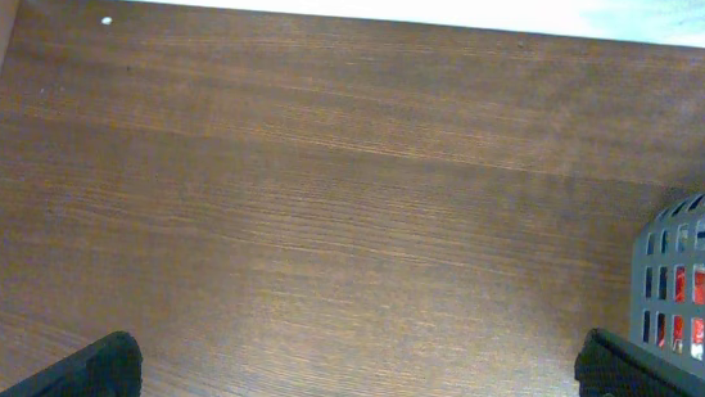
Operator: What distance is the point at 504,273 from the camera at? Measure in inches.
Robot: 15.4 in.
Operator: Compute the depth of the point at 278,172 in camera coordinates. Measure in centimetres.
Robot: 43.6 cm.
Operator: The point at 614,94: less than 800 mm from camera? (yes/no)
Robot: Yes.
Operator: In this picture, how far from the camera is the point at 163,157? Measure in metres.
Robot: 0.454 m.
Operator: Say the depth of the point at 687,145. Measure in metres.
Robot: 0.391 m.
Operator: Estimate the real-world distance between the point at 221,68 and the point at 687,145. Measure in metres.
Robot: 0.486 m.
